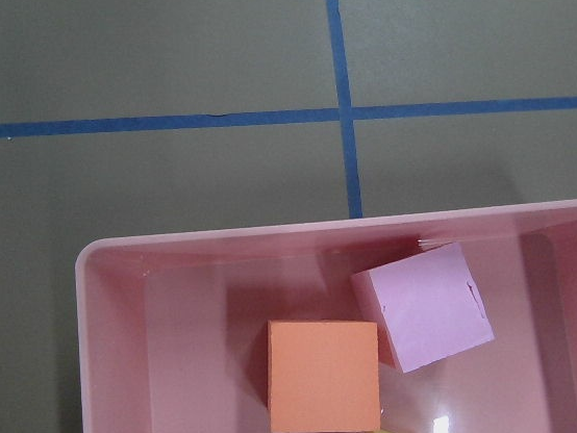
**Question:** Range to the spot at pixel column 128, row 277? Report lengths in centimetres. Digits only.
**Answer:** 31.1

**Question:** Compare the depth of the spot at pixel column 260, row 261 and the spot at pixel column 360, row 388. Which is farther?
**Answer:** spot at pixel column 260, row 261

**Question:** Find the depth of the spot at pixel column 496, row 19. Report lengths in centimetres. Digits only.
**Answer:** 39.2

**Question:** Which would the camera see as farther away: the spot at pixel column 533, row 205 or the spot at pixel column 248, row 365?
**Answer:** spot at pixel column 248, row 365

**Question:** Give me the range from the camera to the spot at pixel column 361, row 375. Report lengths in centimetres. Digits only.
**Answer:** 28.0

